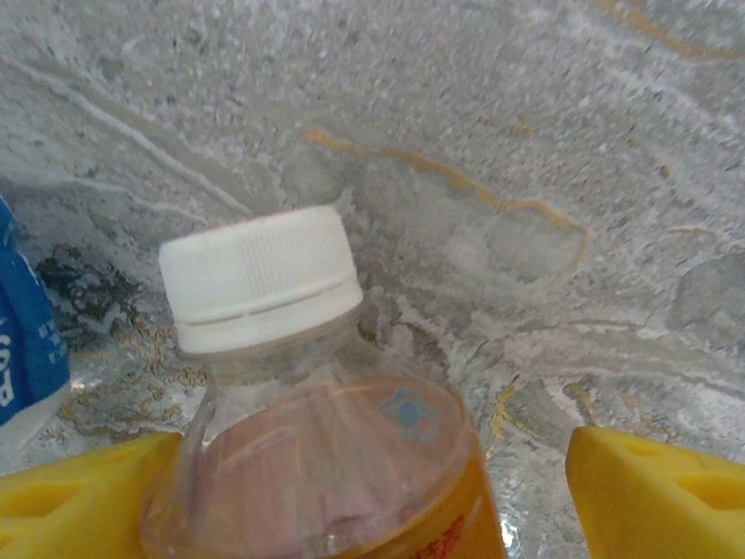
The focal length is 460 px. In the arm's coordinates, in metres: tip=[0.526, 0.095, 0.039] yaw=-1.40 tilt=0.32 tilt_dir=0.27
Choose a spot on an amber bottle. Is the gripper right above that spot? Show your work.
Amber bottle: at (331, 460)
Going straight down, the gripper lands at: (380, 416)
Offset right in the image ~ -0.006 m
Offset up in the image ~ 0.014 m (measured parallel to the ground, though from here the point appears below the landing spot)
Image right, in the arm's axes = (cos(yaw), sin(yaw)) = (cos(-1.40), sin(-1.40)) = (0.170, -0.985)
Image up, in the arm's axes = (-sin(yaw), cos(yaw)) = (0.985, 0.170)
Move = offset right * image right + offset up * image up = -0.006 * (0.170, -0.985) + 0.014 * (0.985, 0.170) = (0.013, 0.008) m
New position = tip + move = (0.526, 0.095) + (0.013, 0.008) = (0.539, 0.103) m
Length of the move = sqrt(0.013**2 + 0.008**2) = 0.015 m
Lined up (within 0.02 m)? 0.015 < 0.02, so yes
